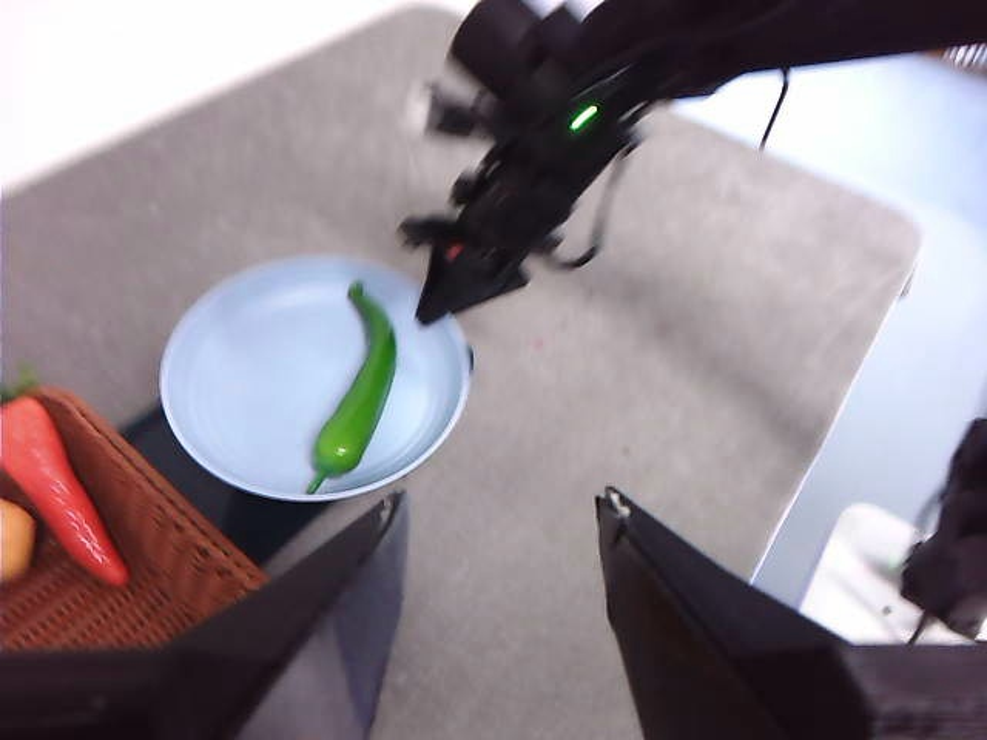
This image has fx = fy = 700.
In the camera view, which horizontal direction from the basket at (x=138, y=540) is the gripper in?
Right.
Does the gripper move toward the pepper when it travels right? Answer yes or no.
No.
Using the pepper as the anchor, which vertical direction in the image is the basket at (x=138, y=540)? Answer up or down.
Down.
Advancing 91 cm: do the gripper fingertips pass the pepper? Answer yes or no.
Yes.
